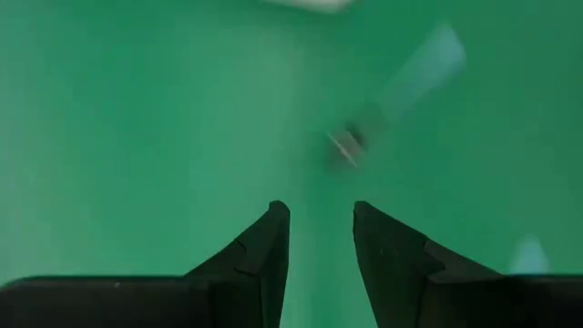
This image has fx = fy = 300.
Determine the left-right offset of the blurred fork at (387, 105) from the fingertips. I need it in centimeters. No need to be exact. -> 8 to the right
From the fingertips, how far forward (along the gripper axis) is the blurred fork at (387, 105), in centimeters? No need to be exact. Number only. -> 19
